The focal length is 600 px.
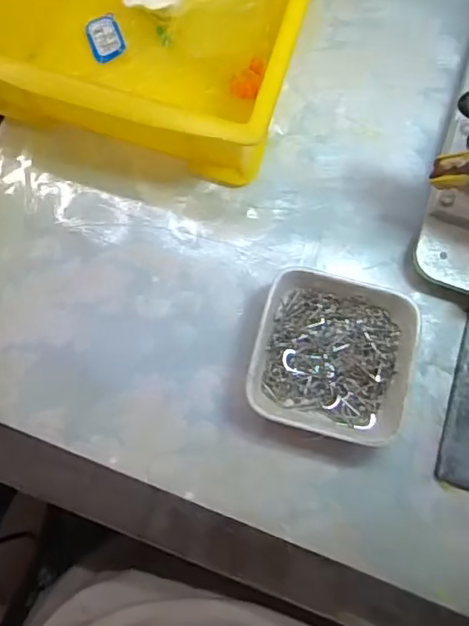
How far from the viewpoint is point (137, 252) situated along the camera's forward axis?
0.351 metres

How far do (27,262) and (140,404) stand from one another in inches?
4.23

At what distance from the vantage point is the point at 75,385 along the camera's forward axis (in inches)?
13.27

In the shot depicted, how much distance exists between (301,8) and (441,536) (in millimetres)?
283

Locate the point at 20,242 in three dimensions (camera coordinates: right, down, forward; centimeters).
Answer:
(-12.8, -4.2, 34.9)

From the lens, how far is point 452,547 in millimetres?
327

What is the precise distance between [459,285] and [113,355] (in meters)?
0.194

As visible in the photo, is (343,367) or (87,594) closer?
(343,367)

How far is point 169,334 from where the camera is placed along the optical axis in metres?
0.342

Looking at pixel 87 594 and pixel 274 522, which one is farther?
pixel 87 594

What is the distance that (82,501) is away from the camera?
32.7 cm

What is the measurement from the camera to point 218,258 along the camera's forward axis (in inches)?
13.80

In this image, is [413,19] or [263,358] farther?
[413,19]

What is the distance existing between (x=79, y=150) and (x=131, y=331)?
118mm

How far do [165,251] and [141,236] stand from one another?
17 millimetres

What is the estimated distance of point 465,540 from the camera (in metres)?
0.328

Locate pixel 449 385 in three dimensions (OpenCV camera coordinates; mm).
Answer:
(117, 39, 339)

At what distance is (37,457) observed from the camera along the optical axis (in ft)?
1.082

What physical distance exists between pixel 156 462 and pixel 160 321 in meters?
0.076

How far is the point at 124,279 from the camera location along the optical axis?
348 mm

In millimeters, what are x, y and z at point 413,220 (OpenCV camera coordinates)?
(104, -55, 348)
